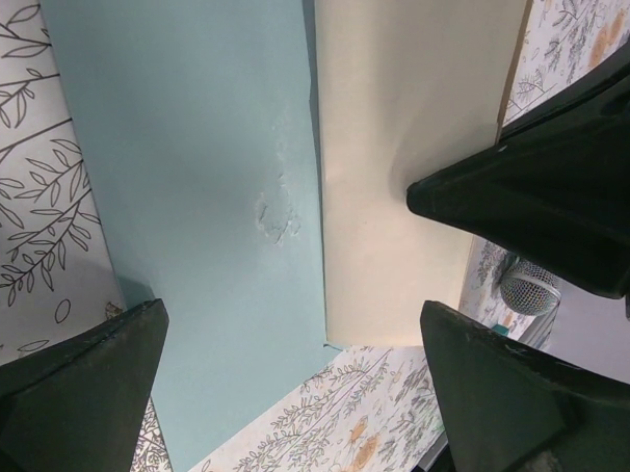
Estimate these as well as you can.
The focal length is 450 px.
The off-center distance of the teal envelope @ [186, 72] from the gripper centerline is 3.0 cm to the left.
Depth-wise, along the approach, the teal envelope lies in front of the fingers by 4.4 cm.
